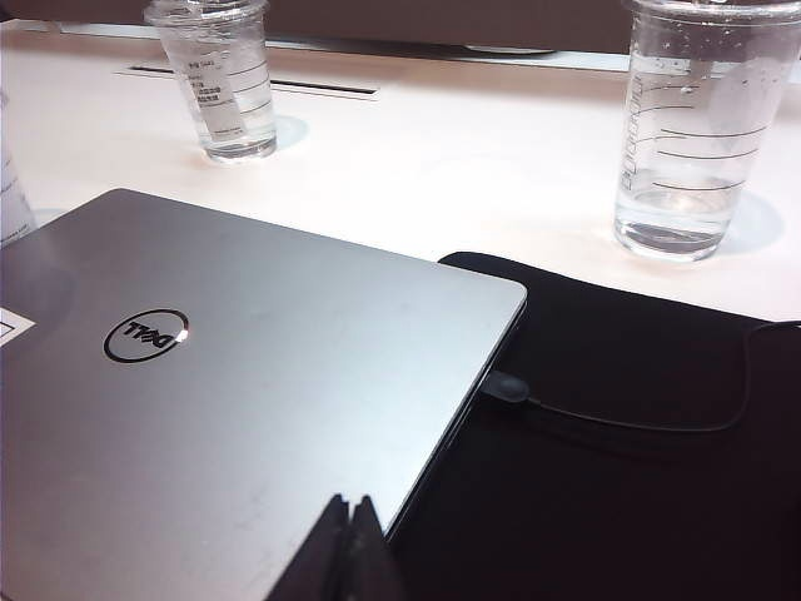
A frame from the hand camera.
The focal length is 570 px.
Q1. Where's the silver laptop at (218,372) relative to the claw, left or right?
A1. Left

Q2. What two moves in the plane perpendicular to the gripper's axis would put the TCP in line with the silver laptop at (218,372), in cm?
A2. Left: 7.9 cm; down: 8.1 cm

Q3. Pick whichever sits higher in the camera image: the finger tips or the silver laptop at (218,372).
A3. The silver laptop at (218,372)

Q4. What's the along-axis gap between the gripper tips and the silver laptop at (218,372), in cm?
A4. Approximately 13.8 cm

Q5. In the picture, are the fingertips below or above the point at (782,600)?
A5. Above

